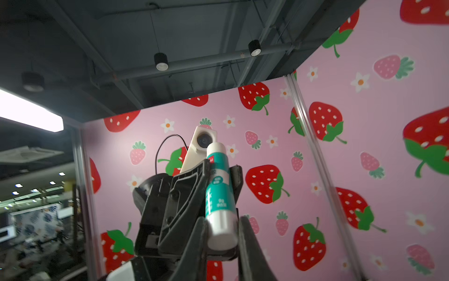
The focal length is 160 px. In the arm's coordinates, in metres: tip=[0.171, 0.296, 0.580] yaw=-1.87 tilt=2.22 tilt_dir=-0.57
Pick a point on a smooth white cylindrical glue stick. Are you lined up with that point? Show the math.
Smooth white cylindrical glue stick: pixel (219, 194)
Spot straight below the gripper: (222, 227)
Offset right in the picture ≈ 0.003 m
Offset up in the picture ≈ -0.003 m
Picture right, in the arm's axes = (cos(yaw), sin(yaw)) = (cos(-1.87), sin(-1.87)) = (-0.295, -0.956)
Picture up, in the arm's axes = (-sin(yaw), cos(yaw)) = (0.956, -0.295)
Move = offset right * picture right + offset up * picture up = 0.003 * (-0.295, -0.956) + (-0.003) * (0.956, -0.295) = (-0.004, -0.002) m
New position = tip + move = (0.171, 0.296) + (-0.004, -0.002) = (0.167, 0.294) m
Length of the move = sqrt((-0.004)^2 + (-0.002)^2) = 0.004 m
Lined up (within 0.02 m)? 0.004 < 0.02, so yes
